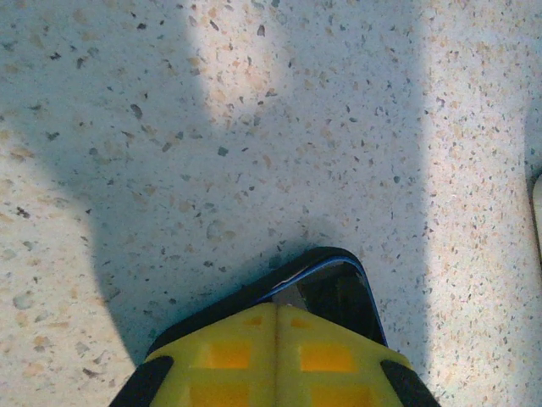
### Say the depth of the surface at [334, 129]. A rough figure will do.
~12 cm

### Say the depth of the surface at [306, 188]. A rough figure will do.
~11 cm

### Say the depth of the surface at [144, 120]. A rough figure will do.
~9 cm

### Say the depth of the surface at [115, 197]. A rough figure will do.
~9 cm

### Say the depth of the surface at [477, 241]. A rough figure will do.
~16 cm

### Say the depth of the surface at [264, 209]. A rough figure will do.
~11 cm

